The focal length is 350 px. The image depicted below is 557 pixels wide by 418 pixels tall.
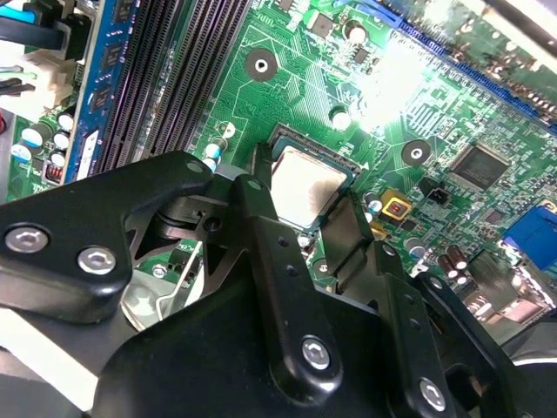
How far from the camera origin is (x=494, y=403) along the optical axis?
0.088 m

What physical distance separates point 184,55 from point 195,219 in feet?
0.210

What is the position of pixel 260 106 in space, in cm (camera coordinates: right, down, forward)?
(-0.7, -4.0, 13.9)

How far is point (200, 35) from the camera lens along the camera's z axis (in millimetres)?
122

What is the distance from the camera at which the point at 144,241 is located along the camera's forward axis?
0.103 m

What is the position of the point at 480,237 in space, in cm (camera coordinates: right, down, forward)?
(10.3, 1.5, 17.3)

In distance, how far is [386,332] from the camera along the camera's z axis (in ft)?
0.276

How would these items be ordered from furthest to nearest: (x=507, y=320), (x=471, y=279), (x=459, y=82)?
(x=471, y=279) > (x=507, y=320) > (x=459, y=82)

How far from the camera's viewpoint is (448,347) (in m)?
0.108

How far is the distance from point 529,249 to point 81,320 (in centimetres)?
17.9

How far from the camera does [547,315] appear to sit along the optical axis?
125 mm

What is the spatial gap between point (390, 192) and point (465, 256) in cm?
6.2

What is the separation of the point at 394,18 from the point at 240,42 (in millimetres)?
54

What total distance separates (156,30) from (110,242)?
0.282 feet

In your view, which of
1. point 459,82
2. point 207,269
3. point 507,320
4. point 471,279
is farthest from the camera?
point 471,279

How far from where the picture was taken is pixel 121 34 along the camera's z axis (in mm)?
110

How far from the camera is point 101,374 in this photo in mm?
56

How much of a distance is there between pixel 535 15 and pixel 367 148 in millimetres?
90

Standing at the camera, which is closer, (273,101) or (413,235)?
(273,101)

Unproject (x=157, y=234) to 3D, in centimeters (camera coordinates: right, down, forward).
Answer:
(-3.7, 0.8, 10.5)

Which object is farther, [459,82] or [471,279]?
[471,279]

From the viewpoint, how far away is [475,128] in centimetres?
14.2

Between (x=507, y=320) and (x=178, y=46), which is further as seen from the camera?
(x=507, y=320)
